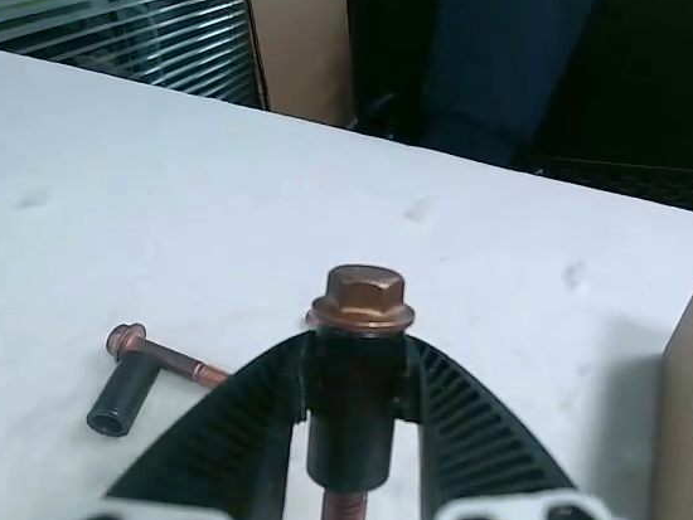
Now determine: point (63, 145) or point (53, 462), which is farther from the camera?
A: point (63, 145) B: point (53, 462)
A
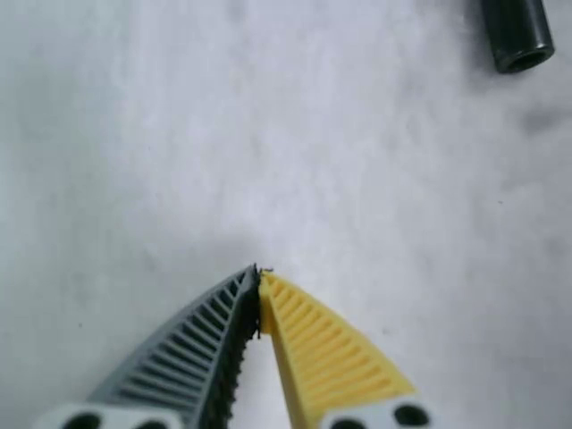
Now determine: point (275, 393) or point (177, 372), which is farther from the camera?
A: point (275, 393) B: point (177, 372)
A
